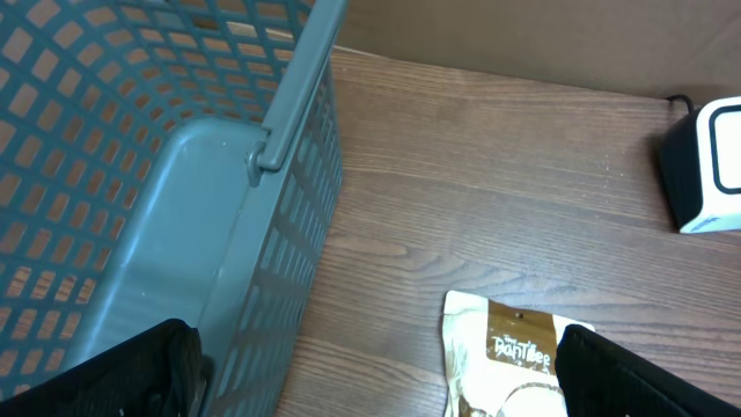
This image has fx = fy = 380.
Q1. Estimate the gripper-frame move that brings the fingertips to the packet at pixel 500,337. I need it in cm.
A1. 12.6 cm right, then 20.3 cm down, then 20.5 cm forward

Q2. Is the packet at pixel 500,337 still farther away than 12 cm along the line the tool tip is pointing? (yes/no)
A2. yes

